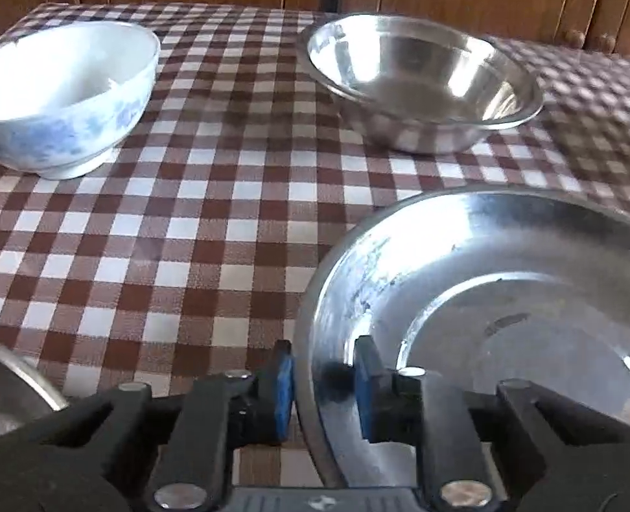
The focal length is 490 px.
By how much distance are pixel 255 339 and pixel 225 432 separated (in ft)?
0.408

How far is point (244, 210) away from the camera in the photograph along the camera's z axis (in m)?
0.253

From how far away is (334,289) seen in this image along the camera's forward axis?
171 mm

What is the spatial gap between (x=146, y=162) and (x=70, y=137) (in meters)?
0.068

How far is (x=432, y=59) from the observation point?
33.5 centimetres

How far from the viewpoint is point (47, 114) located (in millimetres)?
192

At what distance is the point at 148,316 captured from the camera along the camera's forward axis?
0.205m

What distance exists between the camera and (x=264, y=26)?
16.69 inches

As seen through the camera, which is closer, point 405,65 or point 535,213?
point 535,213

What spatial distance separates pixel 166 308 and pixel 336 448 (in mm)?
113

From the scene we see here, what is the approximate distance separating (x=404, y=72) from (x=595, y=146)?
16.9 centimetres

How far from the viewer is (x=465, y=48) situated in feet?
1.084

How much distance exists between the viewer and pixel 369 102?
0.262 m

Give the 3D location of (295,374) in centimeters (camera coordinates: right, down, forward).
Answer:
(-0.6, 3.5, 14.0)

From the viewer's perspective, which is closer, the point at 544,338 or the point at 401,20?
the point at 544,338

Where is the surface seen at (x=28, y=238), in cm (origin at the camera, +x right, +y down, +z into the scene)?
(-15.5, -0.8, 22.8)

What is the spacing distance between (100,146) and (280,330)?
135 mm

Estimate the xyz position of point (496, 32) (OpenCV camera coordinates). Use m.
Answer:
(0.259, -0.318, 0.599)

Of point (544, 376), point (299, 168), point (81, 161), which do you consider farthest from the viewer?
point (299, 168)

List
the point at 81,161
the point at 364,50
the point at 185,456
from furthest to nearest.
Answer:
the point at 364,50 > the point at 81,161 > the point at 185,456

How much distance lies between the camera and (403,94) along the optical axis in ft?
1.098

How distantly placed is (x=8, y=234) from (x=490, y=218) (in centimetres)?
24.9

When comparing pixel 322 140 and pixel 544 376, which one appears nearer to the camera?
pixel 544 376
